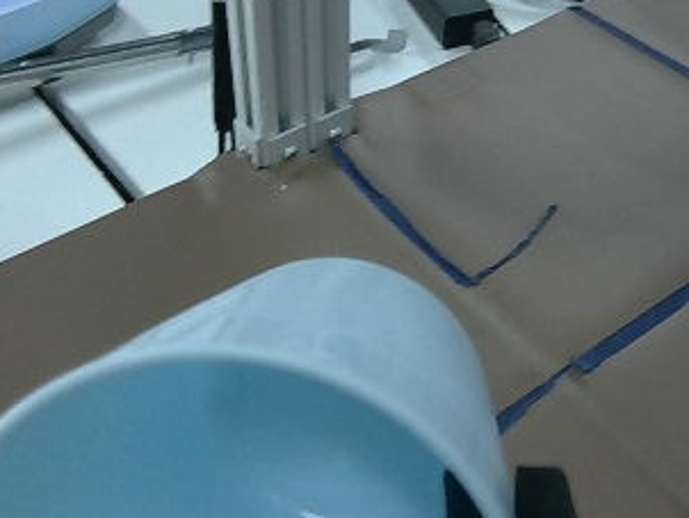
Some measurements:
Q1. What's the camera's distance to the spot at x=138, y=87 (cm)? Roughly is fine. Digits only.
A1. 81

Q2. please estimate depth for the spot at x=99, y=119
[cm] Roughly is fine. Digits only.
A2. 79

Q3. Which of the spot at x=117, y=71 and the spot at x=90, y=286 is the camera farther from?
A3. spot at x=117, y=71

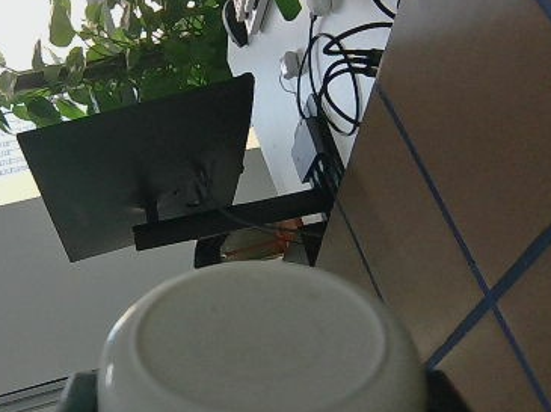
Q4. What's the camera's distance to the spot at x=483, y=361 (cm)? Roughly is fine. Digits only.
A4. 65

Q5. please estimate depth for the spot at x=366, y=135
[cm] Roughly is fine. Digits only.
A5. 76

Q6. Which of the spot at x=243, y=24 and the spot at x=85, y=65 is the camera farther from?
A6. spot at x=85, y=65

